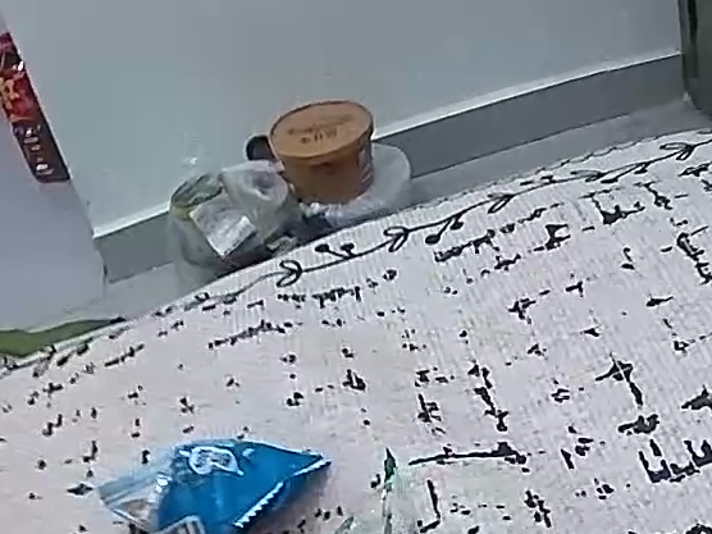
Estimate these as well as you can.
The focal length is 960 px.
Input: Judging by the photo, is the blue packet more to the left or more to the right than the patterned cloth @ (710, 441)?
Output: Left.
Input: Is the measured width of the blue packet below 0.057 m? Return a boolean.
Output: True
